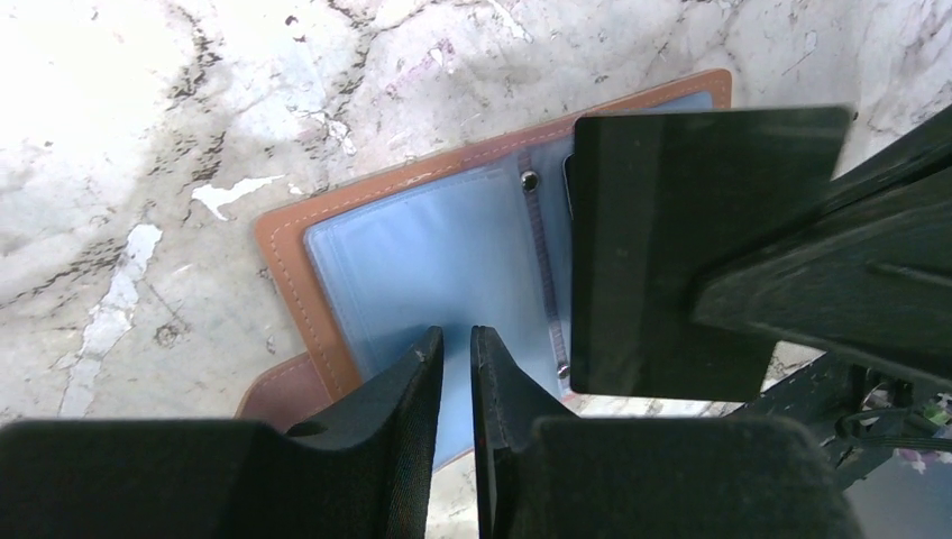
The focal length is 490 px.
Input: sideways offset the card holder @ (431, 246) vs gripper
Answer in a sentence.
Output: The left/right gap between the gripper fingers and the card holder @ (431, 246) measures 0.7 cm left.
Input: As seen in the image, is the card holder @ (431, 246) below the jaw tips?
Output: No.
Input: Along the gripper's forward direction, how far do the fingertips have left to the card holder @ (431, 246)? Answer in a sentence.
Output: Only counting the approach direction, the card holder @ (431, 246) is forward of the fingertip plane by 1.6 cm.
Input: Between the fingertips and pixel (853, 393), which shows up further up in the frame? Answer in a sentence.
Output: The fingertips are further up in the frame.
